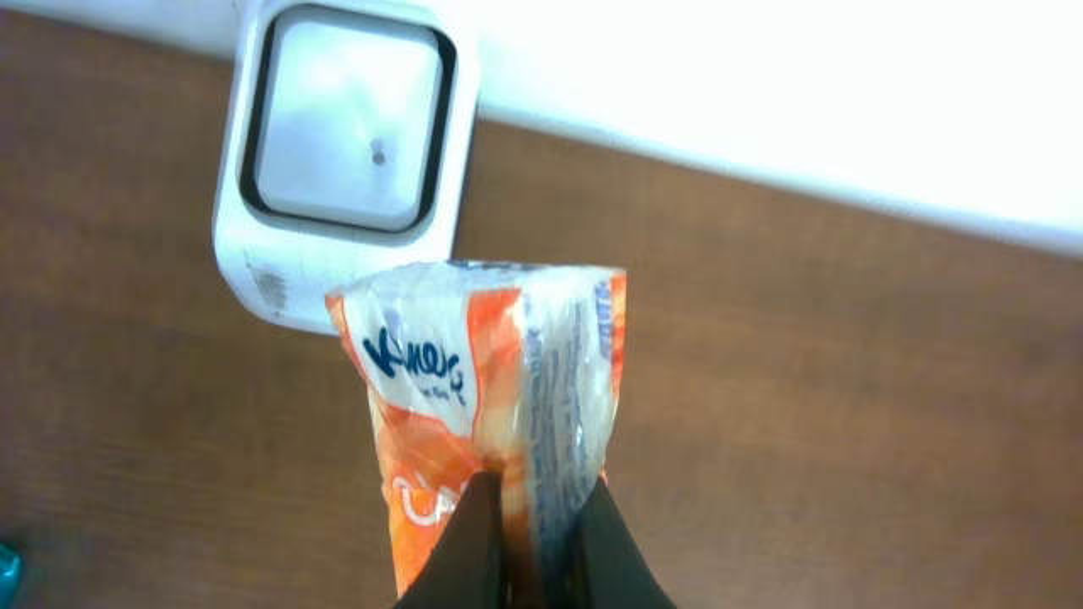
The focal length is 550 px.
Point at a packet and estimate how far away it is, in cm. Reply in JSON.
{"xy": [483, 340], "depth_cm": 7.9}
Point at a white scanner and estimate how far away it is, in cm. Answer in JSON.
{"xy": [356, 73], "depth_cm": 20.7}
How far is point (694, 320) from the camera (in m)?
0.281
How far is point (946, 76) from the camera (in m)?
0.234
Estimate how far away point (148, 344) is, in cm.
24.7
